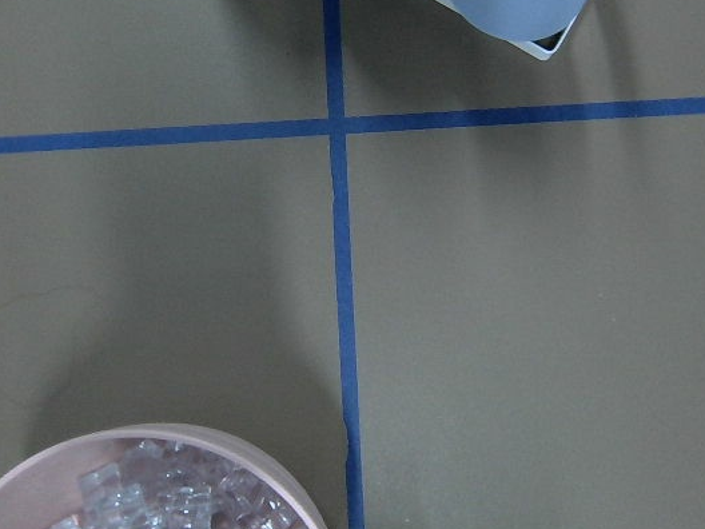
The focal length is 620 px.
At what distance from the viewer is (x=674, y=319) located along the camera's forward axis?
37.2 cm

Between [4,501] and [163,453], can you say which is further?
[163,453]

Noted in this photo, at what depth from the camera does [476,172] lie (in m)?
0.375

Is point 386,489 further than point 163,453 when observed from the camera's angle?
Yes

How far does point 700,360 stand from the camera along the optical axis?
0.372 m

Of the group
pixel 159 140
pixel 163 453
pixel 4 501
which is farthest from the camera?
pixel 159 140

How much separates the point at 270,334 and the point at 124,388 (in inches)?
3.82

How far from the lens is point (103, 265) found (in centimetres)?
39.1

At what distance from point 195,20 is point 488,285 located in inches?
9.52

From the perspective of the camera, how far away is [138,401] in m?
0.393

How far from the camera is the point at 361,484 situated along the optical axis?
388 millimetres

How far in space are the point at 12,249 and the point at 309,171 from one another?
0.625 feet

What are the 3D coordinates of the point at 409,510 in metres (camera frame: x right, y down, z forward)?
(0.036, 0.154, 0.387)

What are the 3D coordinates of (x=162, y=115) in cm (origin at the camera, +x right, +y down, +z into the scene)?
(-11.7, -9.2, 38.5)

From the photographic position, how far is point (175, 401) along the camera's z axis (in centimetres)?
39.2

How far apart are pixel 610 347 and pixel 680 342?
0.141 ft

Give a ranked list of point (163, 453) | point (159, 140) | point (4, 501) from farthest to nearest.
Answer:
point (159, 140) > point (163, 453) > point (4, 501)

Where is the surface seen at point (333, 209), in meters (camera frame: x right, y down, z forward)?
(-0.012, -0.034, 0.381)

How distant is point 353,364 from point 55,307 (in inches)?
7.42

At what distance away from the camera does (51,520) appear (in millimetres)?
366

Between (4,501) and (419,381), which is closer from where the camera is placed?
(4,501)

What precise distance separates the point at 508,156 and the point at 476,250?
0.061 metres

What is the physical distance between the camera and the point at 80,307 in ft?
1.289
